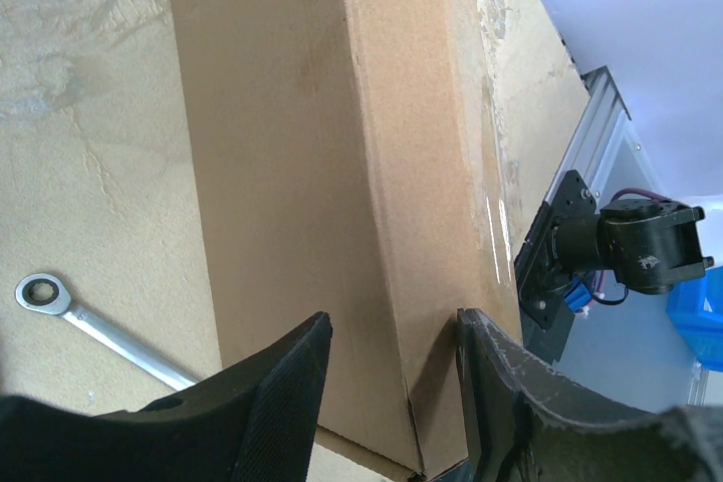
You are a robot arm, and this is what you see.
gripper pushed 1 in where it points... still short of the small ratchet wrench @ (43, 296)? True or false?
True.

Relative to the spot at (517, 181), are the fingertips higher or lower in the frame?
Lower.

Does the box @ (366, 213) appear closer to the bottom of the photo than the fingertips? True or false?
False.

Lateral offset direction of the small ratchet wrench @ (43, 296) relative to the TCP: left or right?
Left.

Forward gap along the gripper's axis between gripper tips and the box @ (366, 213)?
17 mm.

